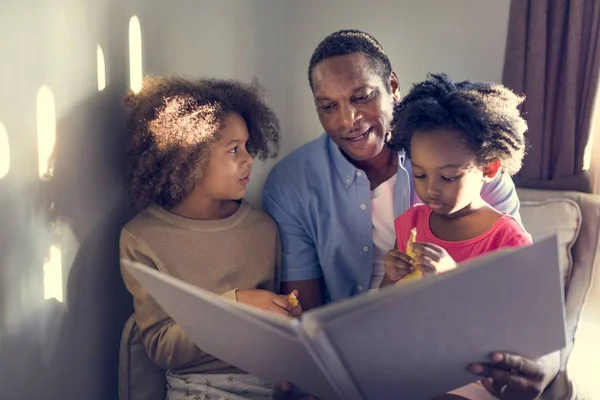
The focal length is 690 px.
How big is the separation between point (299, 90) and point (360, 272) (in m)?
0.82

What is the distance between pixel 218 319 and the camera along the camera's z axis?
1.04 m

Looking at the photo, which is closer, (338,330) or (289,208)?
(338,330)

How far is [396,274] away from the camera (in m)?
1.38

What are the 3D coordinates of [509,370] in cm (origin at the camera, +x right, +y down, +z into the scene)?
(34, 28, 112)

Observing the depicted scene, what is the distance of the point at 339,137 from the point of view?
65.1 inches

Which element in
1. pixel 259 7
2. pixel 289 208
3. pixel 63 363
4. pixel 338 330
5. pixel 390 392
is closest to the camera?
pixel 338 330

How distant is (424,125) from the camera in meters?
1.42

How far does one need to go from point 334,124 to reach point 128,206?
1.72ft

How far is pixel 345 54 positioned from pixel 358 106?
13 centimetres

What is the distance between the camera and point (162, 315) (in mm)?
1438

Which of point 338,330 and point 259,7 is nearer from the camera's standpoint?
point 338,330

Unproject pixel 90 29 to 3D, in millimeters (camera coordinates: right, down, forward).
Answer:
(-424, -345, 1406)

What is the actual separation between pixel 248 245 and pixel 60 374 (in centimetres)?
48

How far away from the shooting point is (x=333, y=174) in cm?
176

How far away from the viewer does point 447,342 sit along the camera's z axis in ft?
3.31

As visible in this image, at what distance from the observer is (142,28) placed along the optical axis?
1.59 m

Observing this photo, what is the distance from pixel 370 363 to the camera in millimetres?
1048

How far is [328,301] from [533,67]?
38.0 inches

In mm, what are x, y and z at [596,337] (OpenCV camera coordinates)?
(752, 349, 1761)

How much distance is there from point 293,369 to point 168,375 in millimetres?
482

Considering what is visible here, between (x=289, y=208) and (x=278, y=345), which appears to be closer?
(x=278, y=345)

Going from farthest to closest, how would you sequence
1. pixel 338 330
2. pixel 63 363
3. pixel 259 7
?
pixel 259 7 > pixel 63 363 > pixel 338 330
